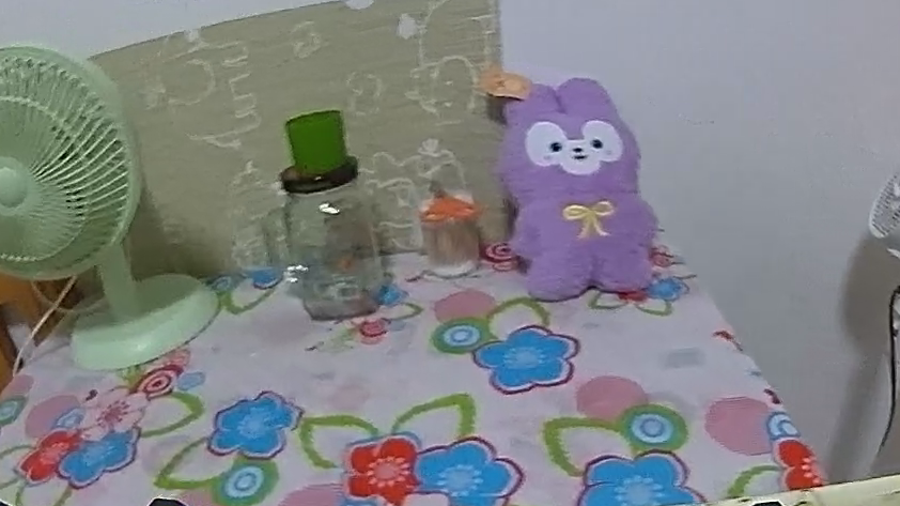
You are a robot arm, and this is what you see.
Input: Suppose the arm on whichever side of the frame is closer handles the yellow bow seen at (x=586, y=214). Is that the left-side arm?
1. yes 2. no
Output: 2
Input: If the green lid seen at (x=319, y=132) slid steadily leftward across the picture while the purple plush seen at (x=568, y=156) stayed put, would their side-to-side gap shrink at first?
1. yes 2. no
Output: 2
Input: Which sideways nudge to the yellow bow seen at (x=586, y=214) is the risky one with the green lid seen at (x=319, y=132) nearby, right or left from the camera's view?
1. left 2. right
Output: 1
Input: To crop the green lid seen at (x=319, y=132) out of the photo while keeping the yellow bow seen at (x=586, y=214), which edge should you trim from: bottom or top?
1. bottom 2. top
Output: 2
